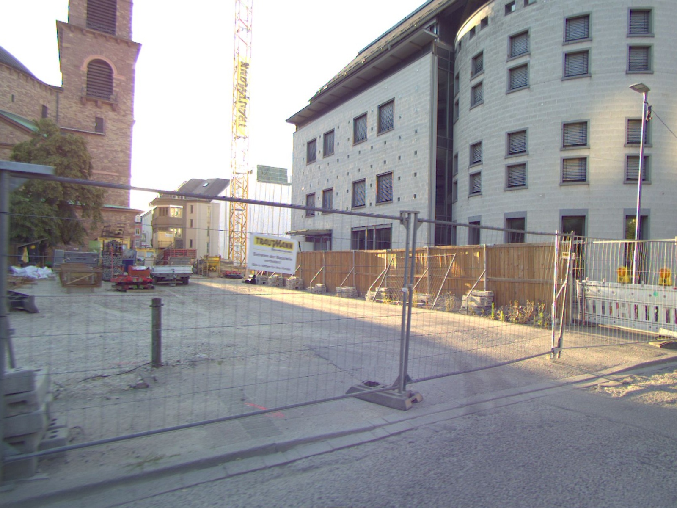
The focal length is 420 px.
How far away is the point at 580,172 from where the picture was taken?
14.7 m

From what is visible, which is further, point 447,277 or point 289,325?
point 447,277

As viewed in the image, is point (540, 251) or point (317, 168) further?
point (317, 168)

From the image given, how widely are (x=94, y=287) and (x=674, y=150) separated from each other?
2310cm

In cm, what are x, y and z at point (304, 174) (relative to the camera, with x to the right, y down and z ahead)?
(-237, -541, 2959)

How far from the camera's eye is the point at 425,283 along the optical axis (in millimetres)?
14575

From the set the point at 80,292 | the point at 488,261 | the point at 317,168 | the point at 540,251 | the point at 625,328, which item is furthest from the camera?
the point at 317,168

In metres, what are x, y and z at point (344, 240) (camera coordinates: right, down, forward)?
(0.38, -0.76, 24.94)

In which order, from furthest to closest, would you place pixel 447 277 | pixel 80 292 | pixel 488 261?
pixel 80 292 → pixel 447 277 → pixel 488 261

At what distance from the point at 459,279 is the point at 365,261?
5.47 meters

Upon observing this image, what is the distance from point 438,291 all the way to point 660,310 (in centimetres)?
601

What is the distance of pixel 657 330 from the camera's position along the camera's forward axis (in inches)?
330

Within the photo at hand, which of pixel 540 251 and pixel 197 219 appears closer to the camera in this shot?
pixel 540 251

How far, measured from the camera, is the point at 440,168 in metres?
23.5

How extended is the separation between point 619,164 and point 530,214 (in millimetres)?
3163

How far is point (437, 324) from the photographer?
30.0 ft

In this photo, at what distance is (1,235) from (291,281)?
1996 cm

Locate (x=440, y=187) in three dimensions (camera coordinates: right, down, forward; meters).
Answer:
(5.84, -3.63, 23.77)

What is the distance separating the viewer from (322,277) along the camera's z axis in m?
21.0

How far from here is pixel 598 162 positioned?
14.4 m

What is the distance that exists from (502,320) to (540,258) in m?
2.23

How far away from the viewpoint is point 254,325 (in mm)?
8431

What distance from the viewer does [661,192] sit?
14.3 metres
